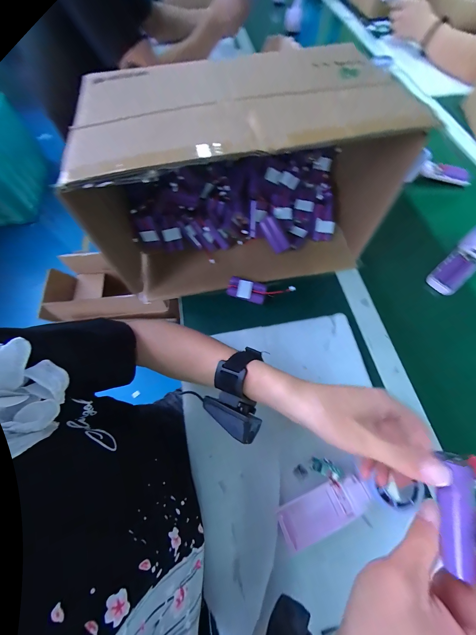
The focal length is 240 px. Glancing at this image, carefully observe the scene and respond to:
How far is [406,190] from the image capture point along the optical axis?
58.3 centimetres

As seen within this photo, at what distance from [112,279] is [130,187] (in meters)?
0.71

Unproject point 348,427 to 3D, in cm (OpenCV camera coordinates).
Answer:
(9.2, 9.1, 19.7)

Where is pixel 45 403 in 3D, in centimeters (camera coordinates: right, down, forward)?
(-15.0, 6.7, 18.5)

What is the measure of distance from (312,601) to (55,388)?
32.8 cm

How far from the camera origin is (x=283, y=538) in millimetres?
279

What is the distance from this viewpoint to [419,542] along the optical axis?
166 mm

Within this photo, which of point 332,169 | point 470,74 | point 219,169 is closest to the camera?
point 219,169

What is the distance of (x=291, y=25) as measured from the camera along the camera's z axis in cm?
95.0

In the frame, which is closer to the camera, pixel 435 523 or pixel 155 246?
pixel 435 523

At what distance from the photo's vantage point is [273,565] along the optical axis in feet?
0.88

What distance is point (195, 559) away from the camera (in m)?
0.24

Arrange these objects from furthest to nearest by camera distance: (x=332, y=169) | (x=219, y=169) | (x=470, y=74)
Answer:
(x=470, y=74) > (x=332, y=169) > (x=219, y=169)

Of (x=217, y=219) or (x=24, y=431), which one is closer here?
(x=24, y=431)

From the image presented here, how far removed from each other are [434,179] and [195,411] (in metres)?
0.72

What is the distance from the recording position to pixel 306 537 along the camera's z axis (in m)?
0.28

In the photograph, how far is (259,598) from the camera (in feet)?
0.84

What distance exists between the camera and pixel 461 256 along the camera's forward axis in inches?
17.34

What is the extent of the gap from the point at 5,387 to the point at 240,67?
2.005 ft

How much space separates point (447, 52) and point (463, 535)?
1255 millimetres

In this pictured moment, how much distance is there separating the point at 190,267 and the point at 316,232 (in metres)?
0.25

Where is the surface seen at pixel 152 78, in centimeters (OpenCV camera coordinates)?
(-13.1, -36.7, 36.5)

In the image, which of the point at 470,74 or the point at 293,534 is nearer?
the point at 293,534
